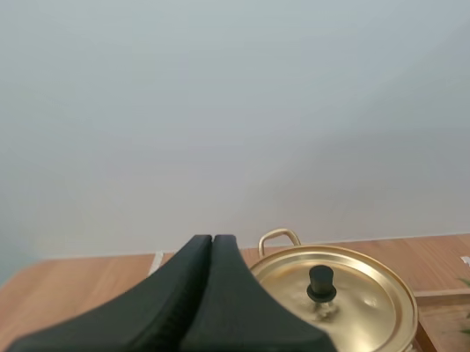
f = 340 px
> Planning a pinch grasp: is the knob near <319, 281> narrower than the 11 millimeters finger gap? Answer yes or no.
no
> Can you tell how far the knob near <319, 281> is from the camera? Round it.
Along the camera's viewing axis, the knob near <319, 281> is 31 centimeters out.
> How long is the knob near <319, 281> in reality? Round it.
Taking its longest dimension, the knob near <319, 281> measures about 3 centimeters.
